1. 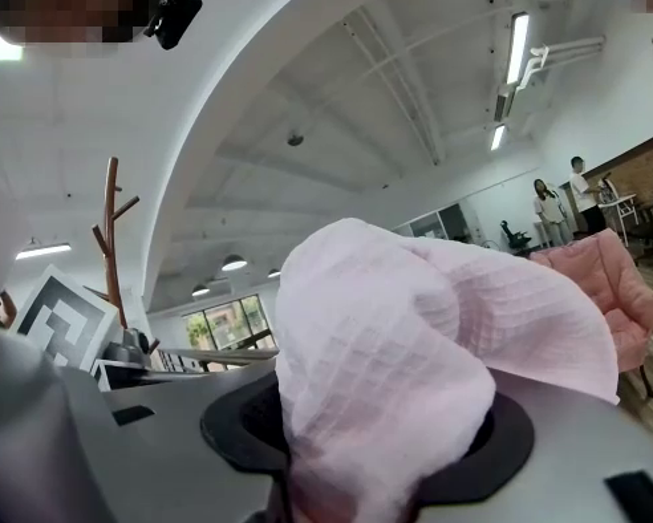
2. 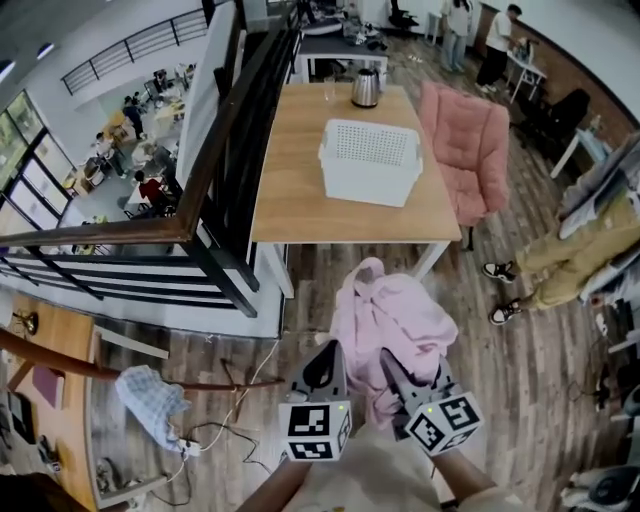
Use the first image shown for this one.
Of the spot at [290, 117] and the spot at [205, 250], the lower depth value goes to the spot at [290, 117].
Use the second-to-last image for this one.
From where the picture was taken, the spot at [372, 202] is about 6.68 m away.
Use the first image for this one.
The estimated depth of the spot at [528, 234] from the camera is 3.64 m.
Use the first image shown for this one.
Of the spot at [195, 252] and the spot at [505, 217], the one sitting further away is the spot at [195, 252].
